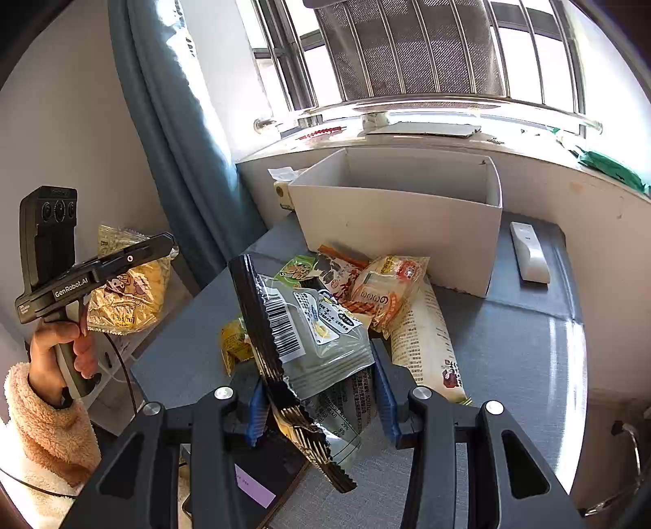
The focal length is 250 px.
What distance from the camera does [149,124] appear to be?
49.9 centimetres

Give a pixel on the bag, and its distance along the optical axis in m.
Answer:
[125,293], 0.172 m

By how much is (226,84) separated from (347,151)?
0.573 m

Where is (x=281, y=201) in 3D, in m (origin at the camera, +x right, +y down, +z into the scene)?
(-0.092, -0.188, 0.564)

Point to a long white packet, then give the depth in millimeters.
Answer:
[427,342], 193 millimeters

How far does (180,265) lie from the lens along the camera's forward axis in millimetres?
979

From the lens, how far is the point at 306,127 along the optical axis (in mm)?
1035

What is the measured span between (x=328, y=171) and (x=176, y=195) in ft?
1.723

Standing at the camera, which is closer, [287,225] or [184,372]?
[184,372]

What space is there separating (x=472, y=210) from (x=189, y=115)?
698 mm

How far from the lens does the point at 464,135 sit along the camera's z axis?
40.2 cm

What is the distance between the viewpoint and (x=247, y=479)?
0.521ft

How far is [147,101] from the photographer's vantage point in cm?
45.4

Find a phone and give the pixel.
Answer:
(260, 484)

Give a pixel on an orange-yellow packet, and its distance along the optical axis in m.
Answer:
[387,285], 0.229 m

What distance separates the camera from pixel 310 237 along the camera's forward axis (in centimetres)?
38.3

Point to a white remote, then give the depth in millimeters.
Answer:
(529, 252), 250 millimeters

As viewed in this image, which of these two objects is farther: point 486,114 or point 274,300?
point 486,114

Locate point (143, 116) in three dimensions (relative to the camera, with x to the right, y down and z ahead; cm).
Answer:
(-52.7, -49.1, 47.8)

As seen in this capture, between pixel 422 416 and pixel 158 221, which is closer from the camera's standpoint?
pixel 422 416

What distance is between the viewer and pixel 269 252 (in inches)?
17.52

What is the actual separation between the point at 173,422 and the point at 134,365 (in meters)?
0.363
